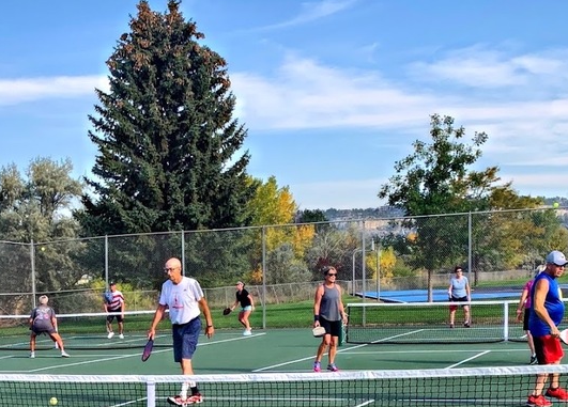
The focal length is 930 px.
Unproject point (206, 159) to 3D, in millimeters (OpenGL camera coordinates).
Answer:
(-3314, 1880, -39778)

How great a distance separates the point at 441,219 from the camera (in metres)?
28.1

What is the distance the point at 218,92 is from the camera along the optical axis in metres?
41.7

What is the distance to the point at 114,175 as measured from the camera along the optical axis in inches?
1570

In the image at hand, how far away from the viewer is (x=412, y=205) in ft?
105

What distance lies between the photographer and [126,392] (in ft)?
45.3

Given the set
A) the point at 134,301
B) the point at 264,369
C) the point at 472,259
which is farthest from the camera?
the point at 134,301

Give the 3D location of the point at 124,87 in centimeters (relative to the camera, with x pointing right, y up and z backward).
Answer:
(-692, 506, -4012)

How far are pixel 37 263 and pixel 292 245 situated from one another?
31.0ft

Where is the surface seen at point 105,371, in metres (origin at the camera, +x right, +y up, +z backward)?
(-3.36, -3.16, -17.16)

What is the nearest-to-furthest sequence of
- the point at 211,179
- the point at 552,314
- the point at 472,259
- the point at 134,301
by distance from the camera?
the point at 552,314
the point at 472,259
the point at 134,301
the point at 211,179

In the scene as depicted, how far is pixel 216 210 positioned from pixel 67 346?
17317mm

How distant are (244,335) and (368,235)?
5.53 meters

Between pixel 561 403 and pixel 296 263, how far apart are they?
75.1 feet

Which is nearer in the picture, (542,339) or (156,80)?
(542,339)

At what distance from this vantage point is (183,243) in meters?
30.8

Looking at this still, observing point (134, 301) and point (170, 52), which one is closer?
point (134, 301)

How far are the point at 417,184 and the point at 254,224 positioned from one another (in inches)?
547

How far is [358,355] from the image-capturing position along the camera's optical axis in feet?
63.1

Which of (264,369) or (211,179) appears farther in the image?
(211,179)

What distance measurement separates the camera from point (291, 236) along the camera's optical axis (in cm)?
3329

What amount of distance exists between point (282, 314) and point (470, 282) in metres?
6.87

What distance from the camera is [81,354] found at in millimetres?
21173
